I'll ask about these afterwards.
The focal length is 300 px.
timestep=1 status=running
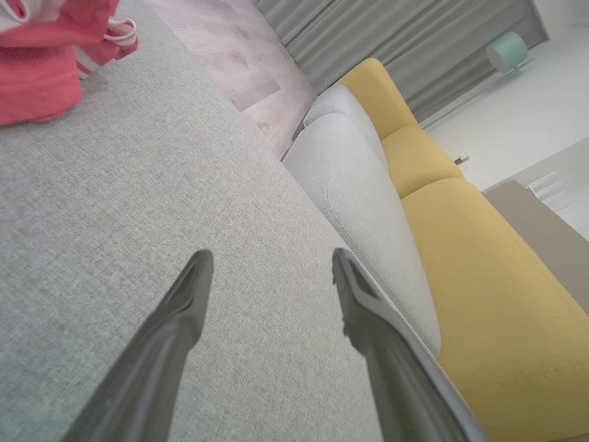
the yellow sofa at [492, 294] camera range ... 0.89 m
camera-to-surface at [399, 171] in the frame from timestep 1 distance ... 1.96 m
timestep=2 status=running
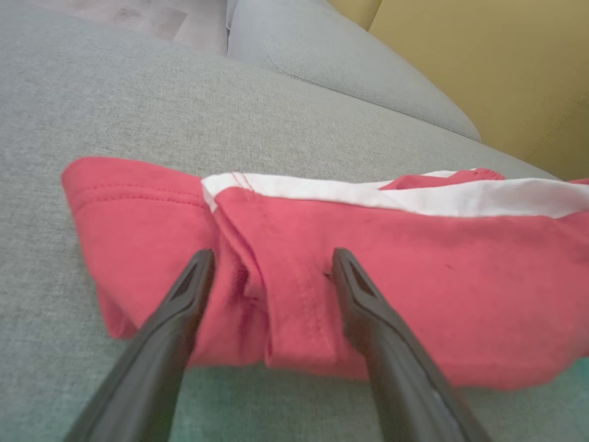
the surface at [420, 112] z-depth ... 0.65 m
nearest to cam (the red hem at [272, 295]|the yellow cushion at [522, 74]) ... the red hem
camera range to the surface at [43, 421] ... 0.08 m
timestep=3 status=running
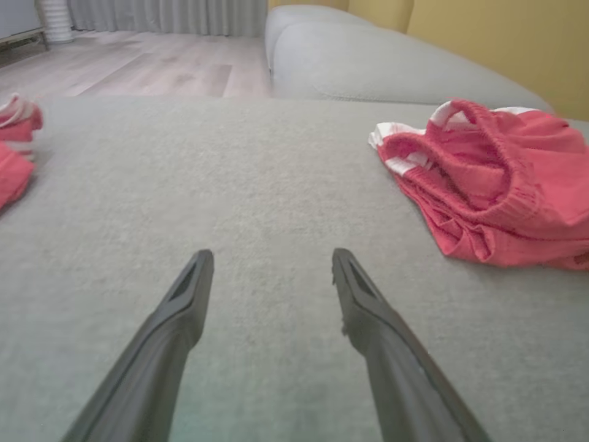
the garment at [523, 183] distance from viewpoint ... 0.18 m
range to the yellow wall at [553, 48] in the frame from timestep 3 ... 0.73 m
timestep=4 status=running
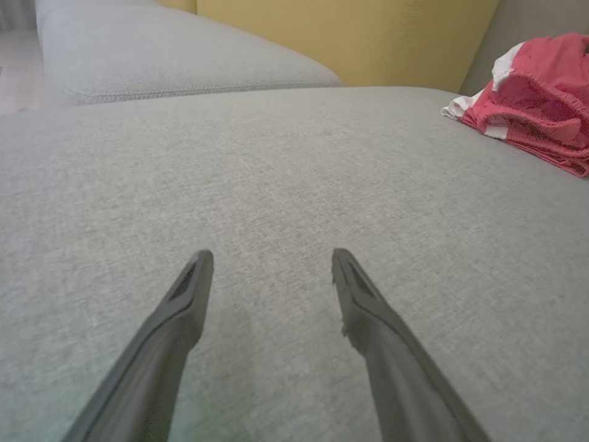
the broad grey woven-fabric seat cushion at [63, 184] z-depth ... 0.15 m
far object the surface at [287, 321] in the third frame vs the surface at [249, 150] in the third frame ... the surface at [249, 150] in the third frame
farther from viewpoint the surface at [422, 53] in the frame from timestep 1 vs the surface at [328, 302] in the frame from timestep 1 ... the surface at [422, 53] in the frame from timestep 1
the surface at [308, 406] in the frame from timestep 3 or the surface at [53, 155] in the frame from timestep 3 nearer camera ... the surface at [308, 406] in the frame from timestep 3
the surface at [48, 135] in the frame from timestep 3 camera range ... 0.26 m
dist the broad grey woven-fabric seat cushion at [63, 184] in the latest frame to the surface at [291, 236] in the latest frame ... 0.12 m
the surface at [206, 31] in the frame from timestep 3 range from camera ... 3.16 m
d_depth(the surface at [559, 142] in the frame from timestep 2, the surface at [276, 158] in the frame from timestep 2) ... 0.47 m
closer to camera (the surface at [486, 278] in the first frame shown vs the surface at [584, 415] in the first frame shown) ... the surface at [584, 415] in the first frame shown
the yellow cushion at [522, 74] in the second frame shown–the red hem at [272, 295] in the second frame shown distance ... 0.90 m
